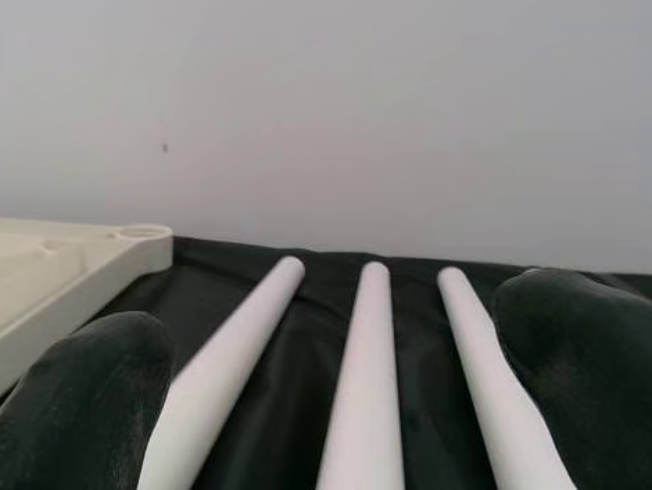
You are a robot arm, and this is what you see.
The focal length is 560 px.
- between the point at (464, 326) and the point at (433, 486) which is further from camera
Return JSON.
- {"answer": "point at (464, 326)"}
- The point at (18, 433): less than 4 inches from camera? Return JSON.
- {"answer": true}
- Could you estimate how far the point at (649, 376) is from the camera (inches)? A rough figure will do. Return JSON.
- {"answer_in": 3}
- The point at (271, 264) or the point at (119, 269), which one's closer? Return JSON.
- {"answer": "point at (119, 269)"}
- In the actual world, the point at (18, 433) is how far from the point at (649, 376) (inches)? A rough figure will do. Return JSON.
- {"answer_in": 3}
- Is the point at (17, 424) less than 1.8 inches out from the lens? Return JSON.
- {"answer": false}
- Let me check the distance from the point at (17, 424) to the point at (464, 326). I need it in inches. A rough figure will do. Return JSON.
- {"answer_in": 13}
